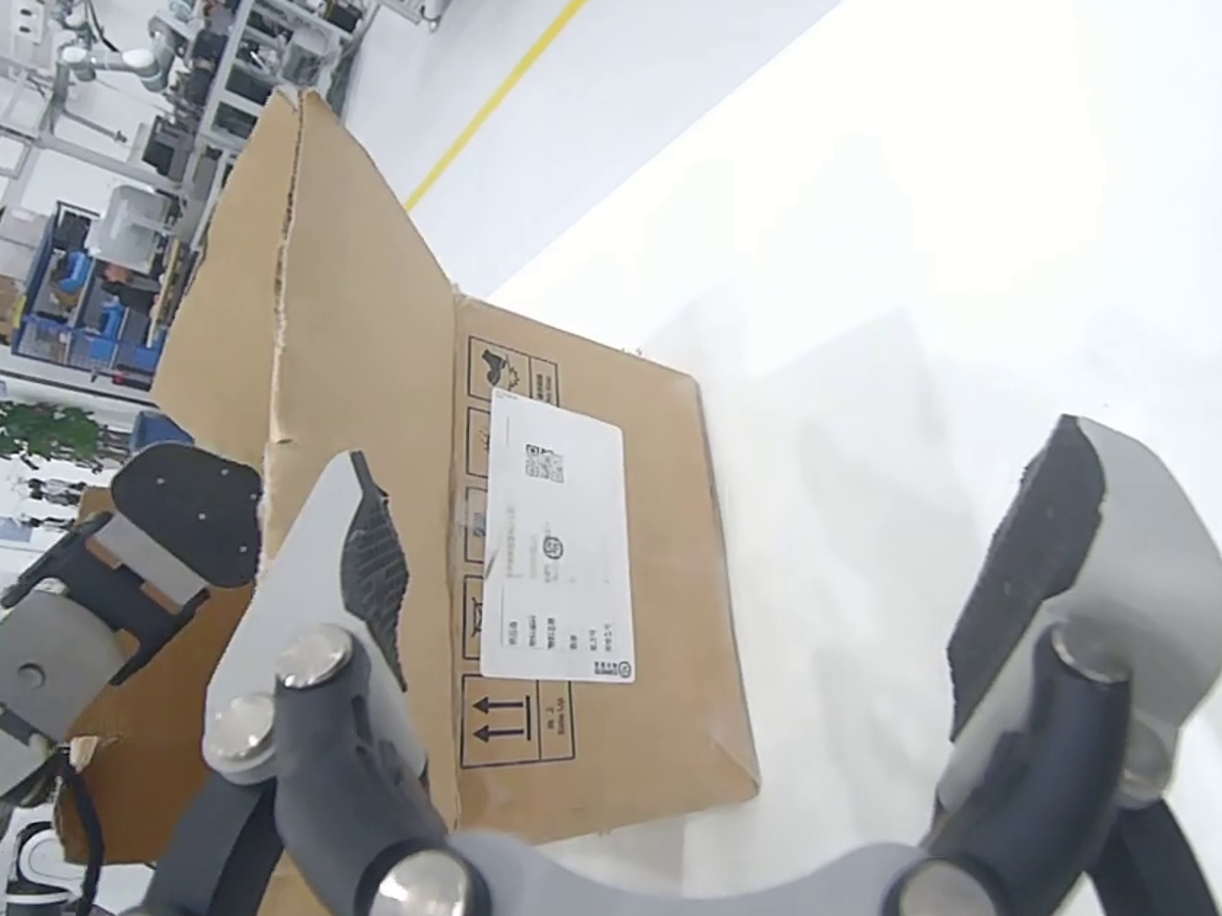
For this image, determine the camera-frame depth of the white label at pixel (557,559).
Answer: 12.4 in.
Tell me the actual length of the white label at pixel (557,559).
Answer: 5.1 in.
